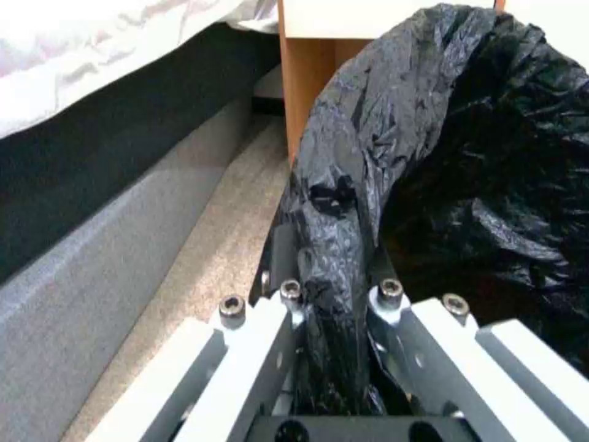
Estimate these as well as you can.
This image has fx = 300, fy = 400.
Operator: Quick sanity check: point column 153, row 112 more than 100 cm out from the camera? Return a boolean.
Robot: False
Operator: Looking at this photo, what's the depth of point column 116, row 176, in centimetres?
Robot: Around 43.6 cm.
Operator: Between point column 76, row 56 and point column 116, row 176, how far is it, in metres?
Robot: Around 0.137 m.
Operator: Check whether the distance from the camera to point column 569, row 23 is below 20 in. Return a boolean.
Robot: False
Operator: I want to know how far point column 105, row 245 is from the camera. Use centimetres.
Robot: Around 43.2 cm.
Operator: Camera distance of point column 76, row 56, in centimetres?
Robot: Around 33.2 cm.
